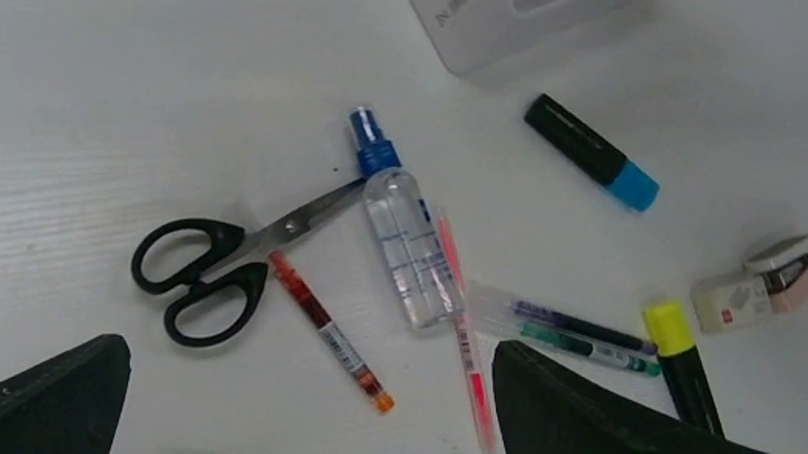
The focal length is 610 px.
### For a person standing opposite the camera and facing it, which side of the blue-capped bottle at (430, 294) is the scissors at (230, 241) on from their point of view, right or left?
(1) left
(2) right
2

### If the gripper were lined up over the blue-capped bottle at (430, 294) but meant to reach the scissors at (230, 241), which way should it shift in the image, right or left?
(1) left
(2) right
1

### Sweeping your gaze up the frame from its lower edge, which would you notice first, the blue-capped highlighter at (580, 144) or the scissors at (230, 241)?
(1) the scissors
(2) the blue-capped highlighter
1

